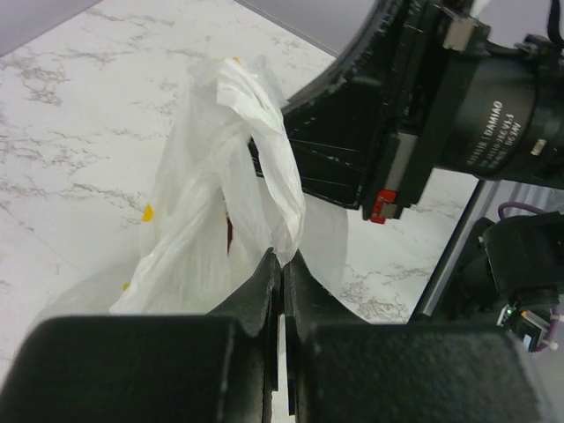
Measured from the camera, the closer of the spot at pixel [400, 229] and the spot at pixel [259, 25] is the spot at pixel [400, 229].
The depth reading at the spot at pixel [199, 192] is 0.19m.
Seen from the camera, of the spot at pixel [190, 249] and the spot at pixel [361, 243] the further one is the spot at pixel [361, 243].
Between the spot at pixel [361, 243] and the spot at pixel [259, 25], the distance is 0.44m.
